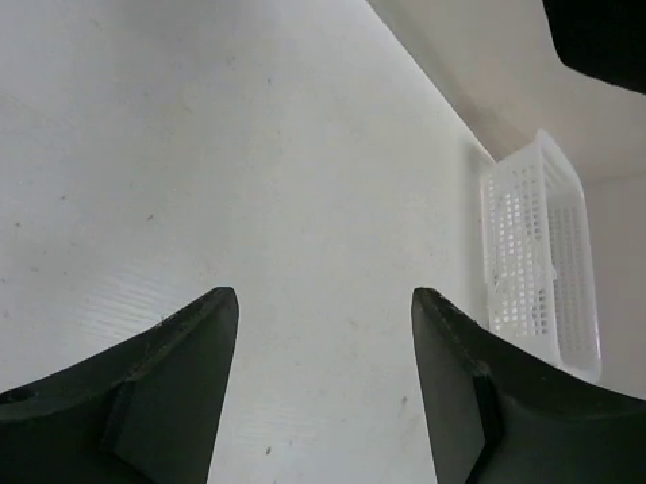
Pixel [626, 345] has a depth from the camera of 32.1 inches.
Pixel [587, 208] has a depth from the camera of 36.7 inches.
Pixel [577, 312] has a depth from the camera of 33.8 inches.
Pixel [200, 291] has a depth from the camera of 14.2 inches.
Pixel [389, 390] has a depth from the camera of 20.7 inches.
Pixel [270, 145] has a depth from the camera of 17.2 inches.
